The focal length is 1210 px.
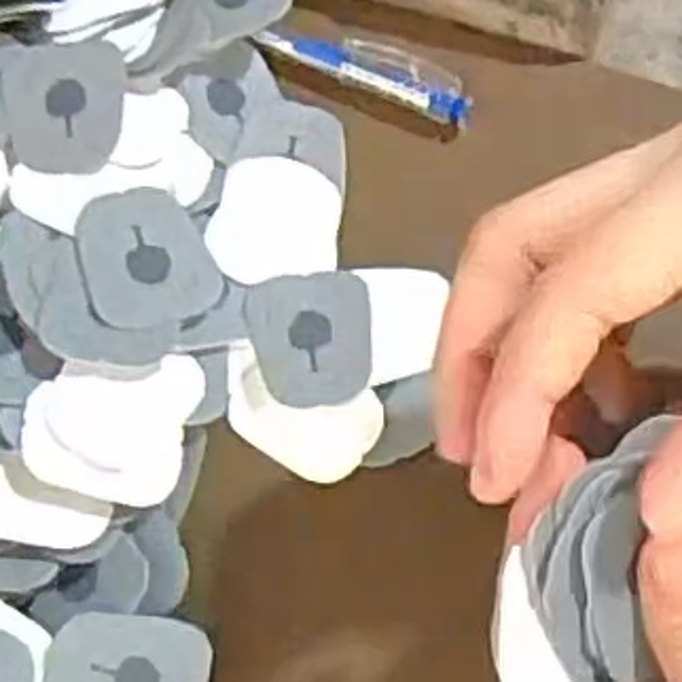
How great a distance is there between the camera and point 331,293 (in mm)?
329

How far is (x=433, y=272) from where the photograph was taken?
1.098 feet

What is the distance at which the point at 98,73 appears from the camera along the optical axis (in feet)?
1.090

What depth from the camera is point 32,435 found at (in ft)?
0.981

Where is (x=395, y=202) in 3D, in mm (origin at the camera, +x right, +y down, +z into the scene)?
(15, -39, 343)

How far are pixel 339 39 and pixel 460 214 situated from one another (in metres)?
0.065

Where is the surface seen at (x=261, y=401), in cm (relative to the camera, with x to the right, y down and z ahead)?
(-2.1, 1.6, 32.5)

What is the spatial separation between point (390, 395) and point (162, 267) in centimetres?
6.9

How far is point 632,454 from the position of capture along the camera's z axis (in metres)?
0.241

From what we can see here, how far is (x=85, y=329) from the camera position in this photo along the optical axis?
0.306m

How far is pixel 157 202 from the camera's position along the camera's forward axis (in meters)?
0.325

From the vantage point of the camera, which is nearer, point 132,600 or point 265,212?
point 132,600

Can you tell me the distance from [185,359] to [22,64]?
94mm

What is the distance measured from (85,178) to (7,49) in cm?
4.6

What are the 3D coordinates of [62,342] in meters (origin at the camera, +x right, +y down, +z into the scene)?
(-0.069, 0.000, 0.304)

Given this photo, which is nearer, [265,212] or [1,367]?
[1,367]

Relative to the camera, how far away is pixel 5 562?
302mm

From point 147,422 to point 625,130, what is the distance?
0.156m

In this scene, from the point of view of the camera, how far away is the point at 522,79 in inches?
13.83

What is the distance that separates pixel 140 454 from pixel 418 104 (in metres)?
0.127
